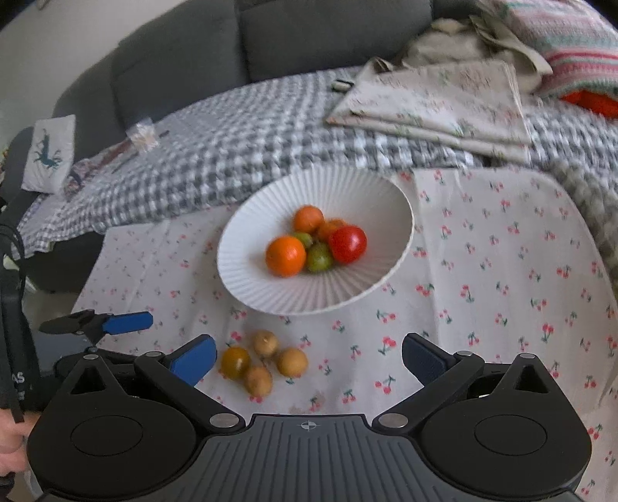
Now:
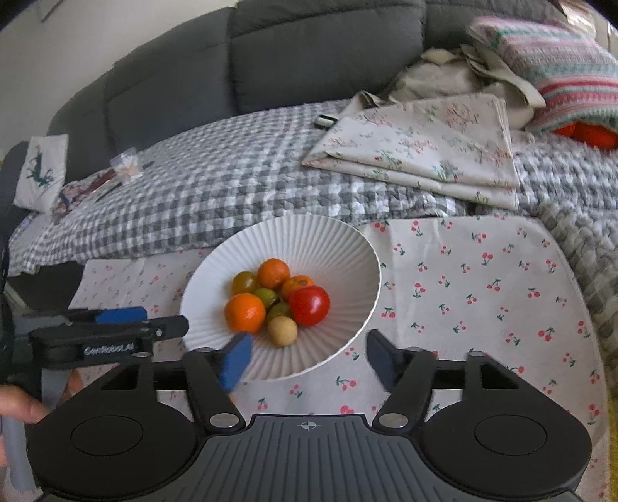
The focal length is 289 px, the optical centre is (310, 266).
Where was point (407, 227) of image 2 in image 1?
[431, 177]
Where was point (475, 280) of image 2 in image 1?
[496, 224]
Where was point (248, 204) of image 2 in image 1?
[275, 159]
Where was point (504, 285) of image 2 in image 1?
[523, 228]
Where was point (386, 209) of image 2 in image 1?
[410, 161]
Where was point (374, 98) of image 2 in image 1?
[387, 64]
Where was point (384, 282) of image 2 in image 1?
[414, 224]
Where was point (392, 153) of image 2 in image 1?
[412, 111]
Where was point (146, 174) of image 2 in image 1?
[164, 142]
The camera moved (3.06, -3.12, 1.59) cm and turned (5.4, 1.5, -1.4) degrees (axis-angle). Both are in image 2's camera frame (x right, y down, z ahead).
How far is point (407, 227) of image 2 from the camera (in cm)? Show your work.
In image 1: (431, 177)
Lens distortion: too large to triangulate
Depth by eye ~ 31.9 cm
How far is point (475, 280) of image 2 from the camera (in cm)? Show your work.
In image 1: (496, 224)
Lens distortion: too large to triangulate
Depth by eye ~ 26.5 cm
